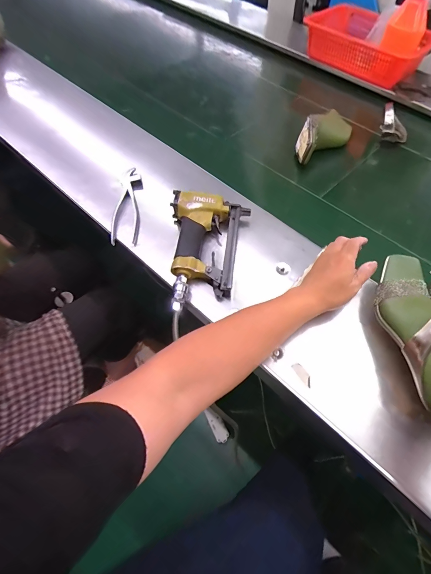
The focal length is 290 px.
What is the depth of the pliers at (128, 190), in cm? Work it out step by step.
Edge pixels: (136, 170), (132, 243)
Actual size across the view ≈ 14.2 cm
Size in pixels = √((136 - 132)² + (243 - 170)²) = 73 px
Distance from the camera = focal length · actual size / size in pixels = 290 · 14.2 / 73 = 56.4 cm
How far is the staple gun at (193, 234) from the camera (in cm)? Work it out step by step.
Edge pixels: (218, 195), (218, 300)
Actual size across the view ≈ 18.3 cm
Size in pixels = 300 - 195 = 105 px
Distance from the camera = focal length · actual size / size in pixels = 290 · 18.3 / 105 = 50.5 cm
